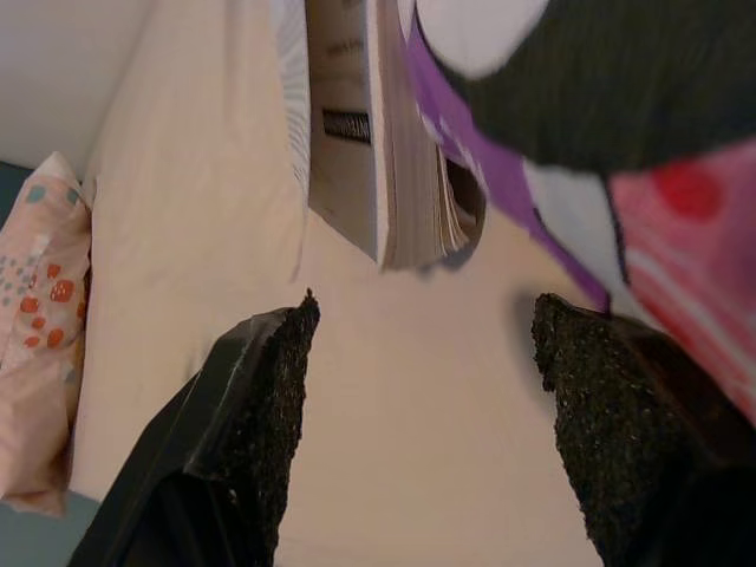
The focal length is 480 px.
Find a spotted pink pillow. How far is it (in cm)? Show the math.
Position in the image: (43, 343)
Edge pixels: (46, 160), (46, 512)
Span in the image = 512 − 160 = 352 px
Actual span ≈ 65.7 cm
Depth = focal length × actual span ÷ span in the image = 480 × 65.7 ÷ 352 = 89.6 cm
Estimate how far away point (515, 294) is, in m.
0.135
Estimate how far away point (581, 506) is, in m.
0.082
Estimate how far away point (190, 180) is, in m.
0.453
